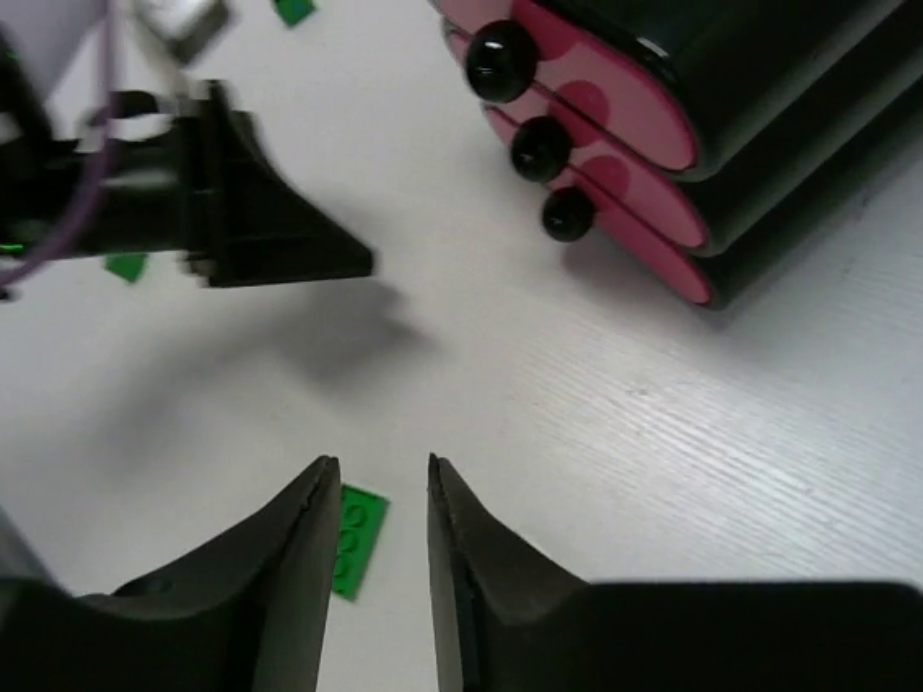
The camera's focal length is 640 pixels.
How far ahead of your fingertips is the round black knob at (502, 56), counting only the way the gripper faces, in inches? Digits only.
7.0

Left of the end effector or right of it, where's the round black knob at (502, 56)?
right

